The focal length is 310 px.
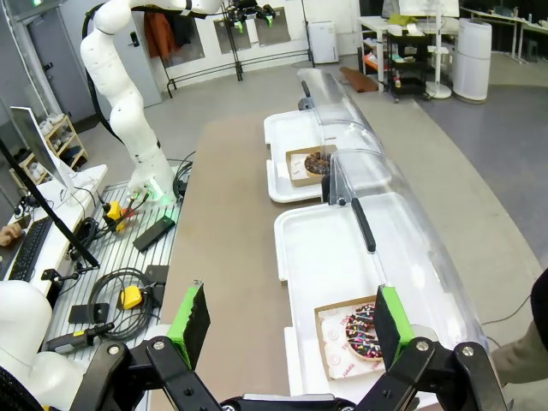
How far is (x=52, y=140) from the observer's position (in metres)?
2.72

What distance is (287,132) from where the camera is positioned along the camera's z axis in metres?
0.98

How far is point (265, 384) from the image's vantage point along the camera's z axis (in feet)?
1.49

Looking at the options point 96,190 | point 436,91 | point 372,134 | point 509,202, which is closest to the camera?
point 372,134

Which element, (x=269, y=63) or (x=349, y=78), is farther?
(x=269, y=63)

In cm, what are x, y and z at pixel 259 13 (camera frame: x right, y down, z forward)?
(-5.1, -64.2, 85.5)

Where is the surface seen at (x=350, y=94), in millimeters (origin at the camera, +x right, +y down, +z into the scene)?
(818, -1276, 3121)

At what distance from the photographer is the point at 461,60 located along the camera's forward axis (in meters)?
2.46

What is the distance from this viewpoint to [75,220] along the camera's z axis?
3.333 feet

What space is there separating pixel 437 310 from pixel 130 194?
3.426ft

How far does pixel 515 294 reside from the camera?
127.0 cm

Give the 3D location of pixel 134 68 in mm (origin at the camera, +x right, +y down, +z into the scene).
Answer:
(-1854, -1901, 3478)

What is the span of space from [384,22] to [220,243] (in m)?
3.26

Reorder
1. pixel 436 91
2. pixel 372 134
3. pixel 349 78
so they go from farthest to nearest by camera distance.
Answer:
pixel 349 78 → pixel 436 91 → pixel 372 134

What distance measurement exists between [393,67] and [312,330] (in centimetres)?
293.2

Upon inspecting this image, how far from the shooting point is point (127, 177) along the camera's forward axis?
269.1cm

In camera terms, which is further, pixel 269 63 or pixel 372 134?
pixel 269 63

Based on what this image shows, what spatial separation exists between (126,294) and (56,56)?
4.29 m

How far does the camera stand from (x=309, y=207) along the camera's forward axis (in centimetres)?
68.6

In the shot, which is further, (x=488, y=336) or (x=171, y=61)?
(x=171, y=61)

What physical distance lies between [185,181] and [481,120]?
275.7 centimetres

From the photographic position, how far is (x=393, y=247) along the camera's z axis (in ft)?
1.93
